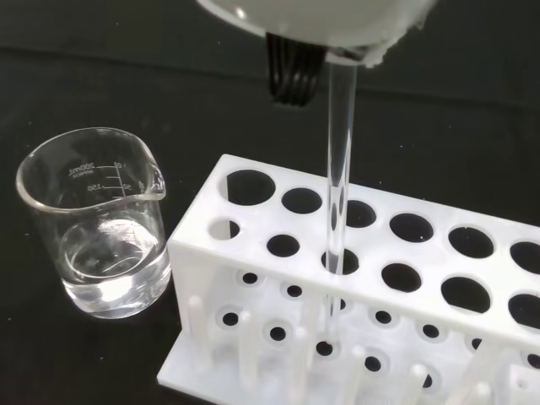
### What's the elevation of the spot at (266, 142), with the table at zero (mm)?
0 millimeters.

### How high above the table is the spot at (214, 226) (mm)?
85 millimeters.

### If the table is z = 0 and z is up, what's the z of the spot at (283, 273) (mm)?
87 millimeters.

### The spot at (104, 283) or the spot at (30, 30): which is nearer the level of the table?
The spot at (30, 30).

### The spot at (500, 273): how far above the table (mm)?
90 millimeters.

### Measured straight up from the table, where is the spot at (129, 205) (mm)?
93 millimeters.

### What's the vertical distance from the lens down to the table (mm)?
283 millimeters.

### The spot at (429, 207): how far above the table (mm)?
88 millimeters.

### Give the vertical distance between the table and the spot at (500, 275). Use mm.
90 millimeters.

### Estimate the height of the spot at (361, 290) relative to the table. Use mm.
88 millimeters.

